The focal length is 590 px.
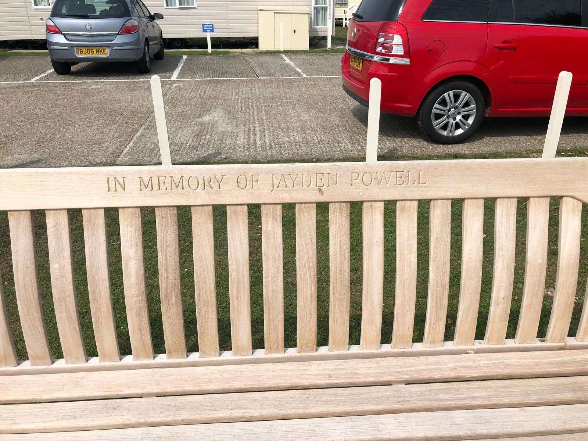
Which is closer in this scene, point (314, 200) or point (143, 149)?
point (314, 200)

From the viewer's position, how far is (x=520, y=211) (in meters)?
4.80

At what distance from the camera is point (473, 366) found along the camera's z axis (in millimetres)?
1970

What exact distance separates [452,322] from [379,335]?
4.55 feet

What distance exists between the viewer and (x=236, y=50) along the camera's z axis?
57.3 feet

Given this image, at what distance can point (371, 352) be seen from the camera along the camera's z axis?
2023 millimetres

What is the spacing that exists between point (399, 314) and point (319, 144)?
492cm

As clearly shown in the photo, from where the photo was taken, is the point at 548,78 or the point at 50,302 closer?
the point at 50,302

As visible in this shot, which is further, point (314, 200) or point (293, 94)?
point (293, 94)

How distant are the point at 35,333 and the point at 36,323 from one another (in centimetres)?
3

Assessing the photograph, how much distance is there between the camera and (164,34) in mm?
18562

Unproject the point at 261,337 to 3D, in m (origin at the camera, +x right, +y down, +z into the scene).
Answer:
(-0.17, 0.62, 3.08)

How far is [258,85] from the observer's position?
10.5m

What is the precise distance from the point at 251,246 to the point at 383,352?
230cm

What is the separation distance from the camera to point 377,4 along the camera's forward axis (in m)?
6.52

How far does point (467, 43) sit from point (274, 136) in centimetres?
242

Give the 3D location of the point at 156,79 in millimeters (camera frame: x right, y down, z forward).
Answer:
(-1034, -1059, 4410)

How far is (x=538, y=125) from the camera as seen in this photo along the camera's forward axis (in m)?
7.68

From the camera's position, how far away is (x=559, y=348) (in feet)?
6.82

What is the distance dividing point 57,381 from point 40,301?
26 centimetres

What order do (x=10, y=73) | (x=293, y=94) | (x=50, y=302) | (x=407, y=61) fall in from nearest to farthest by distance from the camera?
(x=50, y=302) → (x=407, y=61) → (x=293, y=94) → (x=10, y=73)

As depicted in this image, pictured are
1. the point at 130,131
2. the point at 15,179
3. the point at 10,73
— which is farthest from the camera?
the point at 10,73

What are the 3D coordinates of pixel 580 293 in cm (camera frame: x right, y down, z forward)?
(171, 44, 350)
